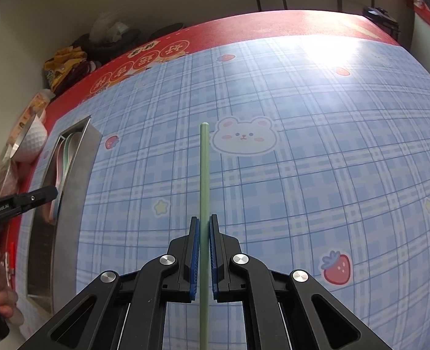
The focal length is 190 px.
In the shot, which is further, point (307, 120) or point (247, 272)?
point (307, 120)

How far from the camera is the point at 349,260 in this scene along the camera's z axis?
0.109 metres

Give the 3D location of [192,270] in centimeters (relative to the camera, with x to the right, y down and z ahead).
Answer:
(-0.9, 4.1, 7.3)

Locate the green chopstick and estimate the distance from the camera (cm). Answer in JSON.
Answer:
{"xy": [204, 174], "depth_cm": 14.2}

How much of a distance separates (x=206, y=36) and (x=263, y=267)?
1.443 feet

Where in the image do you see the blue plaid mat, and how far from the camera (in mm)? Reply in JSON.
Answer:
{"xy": [329, 189], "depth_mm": 140}

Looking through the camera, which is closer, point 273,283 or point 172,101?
point 273,283

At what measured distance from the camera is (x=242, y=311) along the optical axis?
115mm

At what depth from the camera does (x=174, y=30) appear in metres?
0.803

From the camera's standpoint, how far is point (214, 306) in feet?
0.400

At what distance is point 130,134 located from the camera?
0.785 feet

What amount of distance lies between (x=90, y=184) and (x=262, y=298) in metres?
0.253

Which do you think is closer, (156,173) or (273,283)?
(273,283)

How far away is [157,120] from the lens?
9.26 inches

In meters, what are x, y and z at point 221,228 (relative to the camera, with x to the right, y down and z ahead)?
(0.005, 0.044, 0.151)

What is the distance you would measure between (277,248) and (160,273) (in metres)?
0.097

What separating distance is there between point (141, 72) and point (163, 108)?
165 millimetres

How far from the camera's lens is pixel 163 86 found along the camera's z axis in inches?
10.76

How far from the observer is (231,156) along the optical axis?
18.0cm
